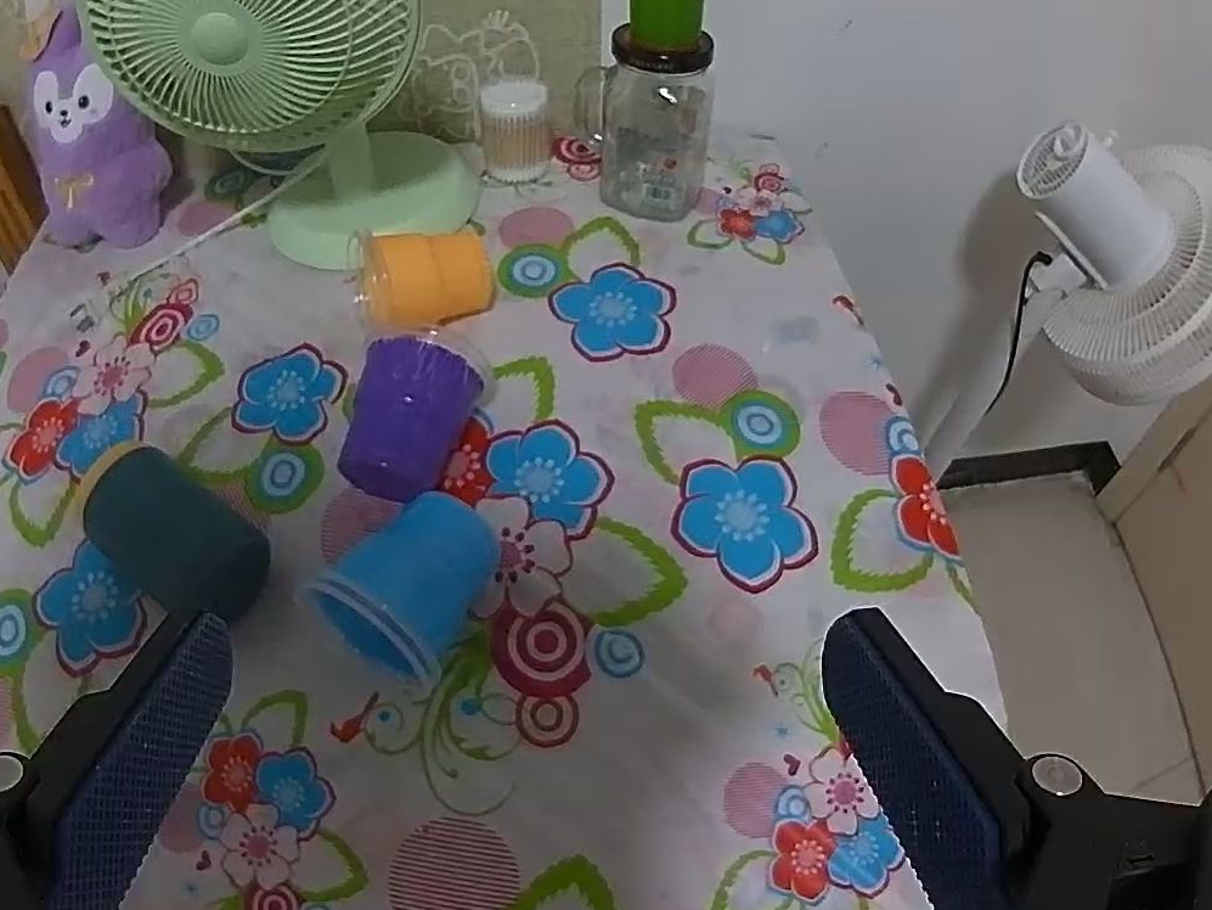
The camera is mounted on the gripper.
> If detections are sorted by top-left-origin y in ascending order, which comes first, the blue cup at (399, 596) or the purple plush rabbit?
The purple plush rabbit.
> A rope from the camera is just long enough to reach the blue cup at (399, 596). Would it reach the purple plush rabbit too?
No.
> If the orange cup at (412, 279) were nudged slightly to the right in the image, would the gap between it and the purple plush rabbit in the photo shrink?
No.
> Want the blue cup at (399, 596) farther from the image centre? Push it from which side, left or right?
Right.
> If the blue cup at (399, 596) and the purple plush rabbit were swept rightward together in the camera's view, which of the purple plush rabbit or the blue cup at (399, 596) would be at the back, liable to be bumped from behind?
The purple plush rabbit.
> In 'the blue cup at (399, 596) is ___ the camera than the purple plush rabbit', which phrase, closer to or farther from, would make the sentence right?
Closer to.
